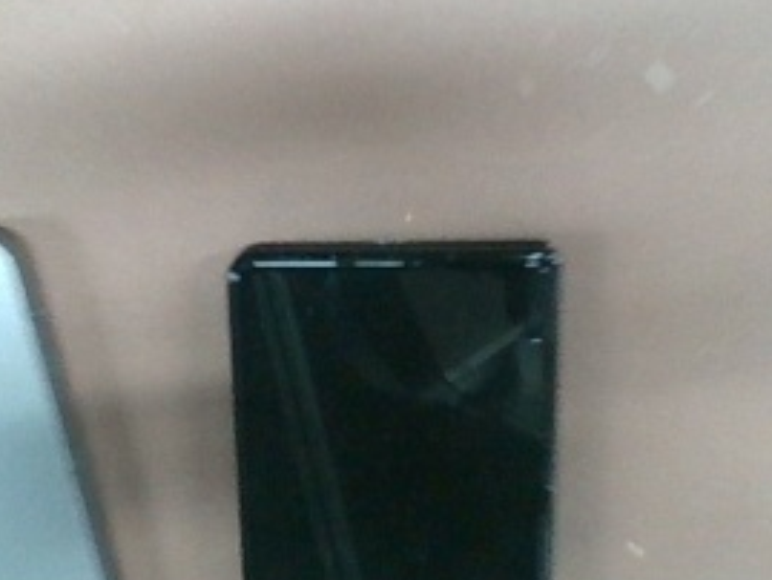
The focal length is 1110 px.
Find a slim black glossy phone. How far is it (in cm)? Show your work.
Position in the image: (394, 546)
Edge pixels: (242, 552), (549, 552)
Span in the image = 549 - 242 = 307 px
Real span ≈ 6.9 cm
Distance from the camera = focal length × real span / span in the image = 1110 × 6.9 / 307 = 24.9 cm
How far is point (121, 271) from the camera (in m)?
0.25
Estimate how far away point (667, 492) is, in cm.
25.4
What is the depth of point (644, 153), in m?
0.23
